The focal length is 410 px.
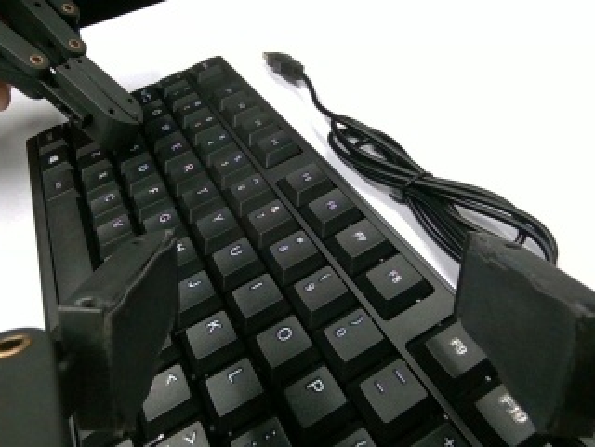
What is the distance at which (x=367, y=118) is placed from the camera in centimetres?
22.5

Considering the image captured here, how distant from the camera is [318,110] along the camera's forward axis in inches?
9.27

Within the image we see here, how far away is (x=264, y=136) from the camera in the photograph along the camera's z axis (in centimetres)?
19.2

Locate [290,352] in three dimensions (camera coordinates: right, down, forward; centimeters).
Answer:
(-0.2, 3.9, 12.1)

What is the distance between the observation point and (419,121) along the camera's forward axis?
0.712 ft

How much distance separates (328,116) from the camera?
0.699ft

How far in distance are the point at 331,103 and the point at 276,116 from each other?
4.9cm

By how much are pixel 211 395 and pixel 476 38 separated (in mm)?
264

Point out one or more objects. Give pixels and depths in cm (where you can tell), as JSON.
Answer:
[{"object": "loose USB plug", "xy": [283, 62], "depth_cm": 25.8}, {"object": "coiled cable", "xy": [423, 187]}]

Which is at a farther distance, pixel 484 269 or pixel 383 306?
pixel 383 306

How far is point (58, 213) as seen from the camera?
0.180 m

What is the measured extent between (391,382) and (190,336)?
6.3 cm

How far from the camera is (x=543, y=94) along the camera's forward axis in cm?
22.0

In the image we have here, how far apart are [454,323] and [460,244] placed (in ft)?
0.137

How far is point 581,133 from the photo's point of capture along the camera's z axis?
19.8 centimetres

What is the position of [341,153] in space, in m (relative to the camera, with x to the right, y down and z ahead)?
(0.021, -0.034, 0.197)

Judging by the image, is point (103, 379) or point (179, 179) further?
point (179, 179)
